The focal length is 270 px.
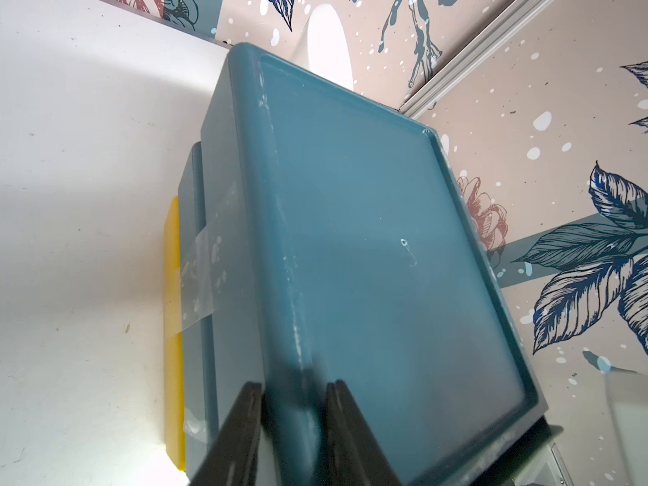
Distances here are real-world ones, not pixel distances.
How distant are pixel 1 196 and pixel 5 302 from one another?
9.3 centimetres

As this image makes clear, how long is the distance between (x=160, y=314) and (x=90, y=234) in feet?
0.33

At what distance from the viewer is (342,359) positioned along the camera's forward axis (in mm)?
111

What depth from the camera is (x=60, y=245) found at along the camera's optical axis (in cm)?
23.0

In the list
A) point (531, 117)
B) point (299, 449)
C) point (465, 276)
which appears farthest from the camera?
point (531, 117)

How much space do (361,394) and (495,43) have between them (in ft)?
2.82

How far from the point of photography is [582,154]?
0.60 metres

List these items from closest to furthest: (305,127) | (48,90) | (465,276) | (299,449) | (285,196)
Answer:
1. (299,449)
2. (285,196)
3. (305,127)
4. (465,276)
5. (48,90)

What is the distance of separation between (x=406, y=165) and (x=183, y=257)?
0.547ft

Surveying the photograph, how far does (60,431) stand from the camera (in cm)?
19.3

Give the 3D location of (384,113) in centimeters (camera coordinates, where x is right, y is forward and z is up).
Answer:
(4.3, 20.4, 8.9)

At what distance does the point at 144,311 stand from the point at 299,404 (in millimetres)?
244

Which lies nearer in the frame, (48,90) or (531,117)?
(48,90)

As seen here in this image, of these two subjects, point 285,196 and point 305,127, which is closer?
point 285,196

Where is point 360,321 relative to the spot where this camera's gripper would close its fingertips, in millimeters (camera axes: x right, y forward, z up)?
(26, 28, 16)

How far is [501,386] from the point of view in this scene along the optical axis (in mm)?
171

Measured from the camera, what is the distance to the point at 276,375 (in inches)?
3.32

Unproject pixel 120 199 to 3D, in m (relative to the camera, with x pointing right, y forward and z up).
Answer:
(-0.224, 0.276, 0.045)

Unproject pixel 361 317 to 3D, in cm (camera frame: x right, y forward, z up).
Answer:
(1.6, 12.5, -3.1)

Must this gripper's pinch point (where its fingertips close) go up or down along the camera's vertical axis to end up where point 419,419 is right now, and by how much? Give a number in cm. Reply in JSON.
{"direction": "down", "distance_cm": 2.3}

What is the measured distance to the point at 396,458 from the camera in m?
0.11

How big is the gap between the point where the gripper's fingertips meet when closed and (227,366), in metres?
0.04

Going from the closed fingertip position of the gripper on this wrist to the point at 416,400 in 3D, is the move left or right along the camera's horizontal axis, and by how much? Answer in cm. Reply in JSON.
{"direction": "right", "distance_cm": 5.1}

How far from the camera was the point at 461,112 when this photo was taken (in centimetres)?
76.1

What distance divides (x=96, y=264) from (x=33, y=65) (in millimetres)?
231

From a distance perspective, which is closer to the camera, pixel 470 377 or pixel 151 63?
pixel 470 377

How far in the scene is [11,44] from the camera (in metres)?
0.26
